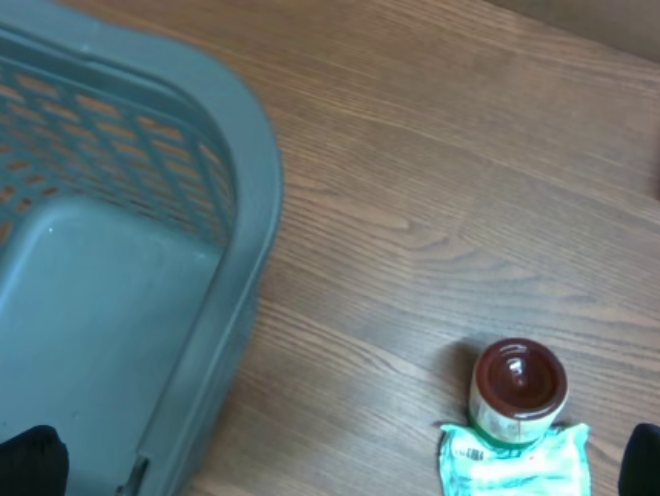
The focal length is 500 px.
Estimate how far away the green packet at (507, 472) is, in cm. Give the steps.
Actual span: about 11.9 cm
Endpoints: (440, 472), (588, 472)
Span in pixels = 588 - 440 = 148 px
Depth = focal length * actual span / span in pixels = 500 * 11.9 / 148 = 40.2 cm
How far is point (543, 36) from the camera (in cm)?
51.1
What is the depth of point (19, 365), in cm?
43.7
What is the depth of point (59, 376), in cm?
43.5
